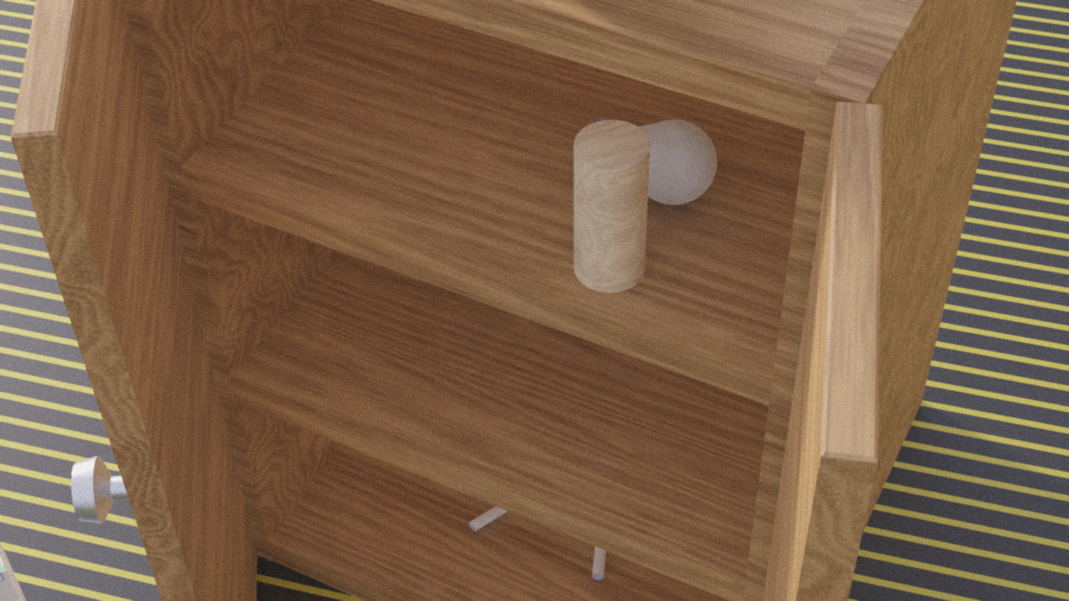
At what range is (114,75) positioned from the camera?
23.78 inches

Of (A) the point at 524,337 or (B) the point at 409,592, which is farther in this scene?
(B) the point at 409,592

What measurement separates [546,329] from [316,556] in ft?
0.62

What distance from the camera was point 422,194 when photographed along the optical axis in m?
0.68

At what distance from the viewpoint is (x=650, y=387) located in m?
0.78

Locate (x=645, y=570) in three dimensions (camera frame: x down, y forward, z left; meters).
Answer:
(0.144, 0.873, -0.059)

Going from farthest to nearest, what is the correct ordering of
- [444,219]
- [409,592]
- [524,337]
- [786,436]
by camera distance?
[409,592], [524,337], [444,219], [786,436]

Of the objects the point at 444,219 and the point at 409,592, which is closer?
the point at 444,219

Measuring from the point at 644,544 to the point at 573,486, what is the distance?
4.4cm

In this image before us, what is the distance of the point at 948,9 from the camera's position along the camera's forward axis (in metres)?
0.59

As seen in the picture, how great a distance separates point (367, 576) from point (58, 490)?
0.20m

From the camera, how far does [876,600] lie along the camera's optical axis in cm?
87.8

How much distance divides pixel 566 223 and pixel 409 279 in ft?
0.62

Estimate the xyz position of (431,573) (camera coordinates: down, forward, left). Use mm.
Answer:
(146, 875, 55)

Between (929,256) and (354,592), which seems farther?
(354,592)

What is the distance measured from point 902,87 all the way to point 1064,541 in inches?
17.15

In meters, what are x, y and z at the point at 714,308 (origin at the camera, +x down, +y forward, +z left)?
(0.003, 0.631, -0.069)

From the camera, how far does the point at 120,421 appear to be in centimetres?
59.9

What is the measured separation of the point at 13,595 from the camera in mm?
731

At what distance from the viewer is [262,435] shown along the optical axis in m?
0.84

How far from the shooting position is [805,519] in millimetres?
450

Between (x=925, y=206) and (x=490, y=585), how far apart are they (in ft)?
1.04

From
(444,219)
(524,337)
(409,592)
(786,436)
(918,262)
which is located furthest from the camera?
(409,592)
